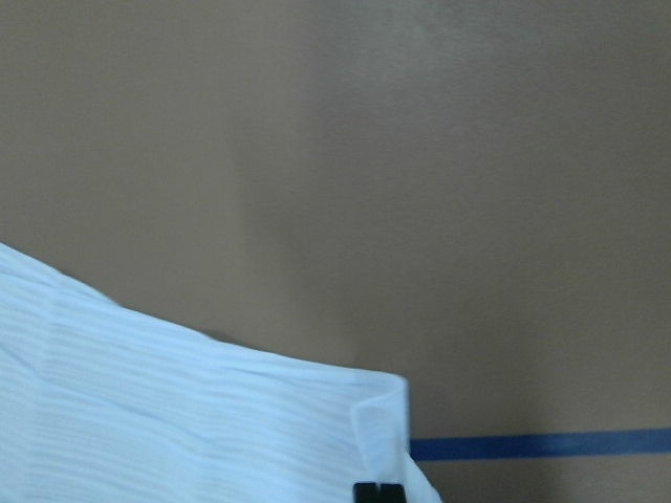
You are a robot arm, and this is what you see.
the spot at pixel (483, 415) camera distance	205mm
range to the spot at pixel (356, 454)	213mm
lens-to-spot at pixel (198, 468) distance	233mm
viewer distance to the spot at pixel (539, 423)	199mm
measured depth of the spot at pixel (141, 150)	238mm
depth of the spot at pixel (554, 422)	198mm
the spot at pixel (342, 407) depth (from camera)	217mm
